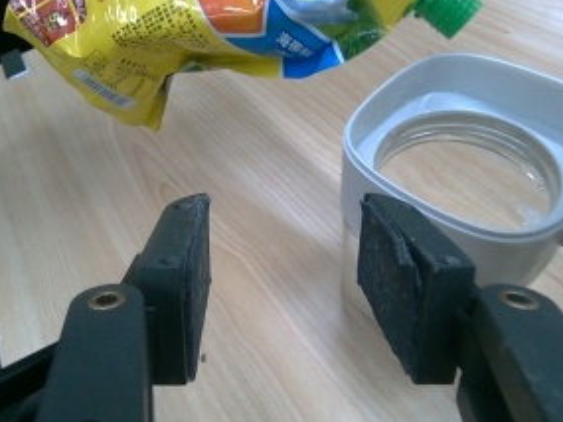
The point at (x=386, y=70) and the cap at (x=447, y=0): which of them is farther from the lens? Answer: The point at (x=386, y=70).
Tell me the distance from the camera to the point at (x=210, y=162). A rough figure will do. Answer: 292 mm.
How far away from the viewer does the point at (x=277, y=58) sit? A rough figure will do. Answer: 185 mm.
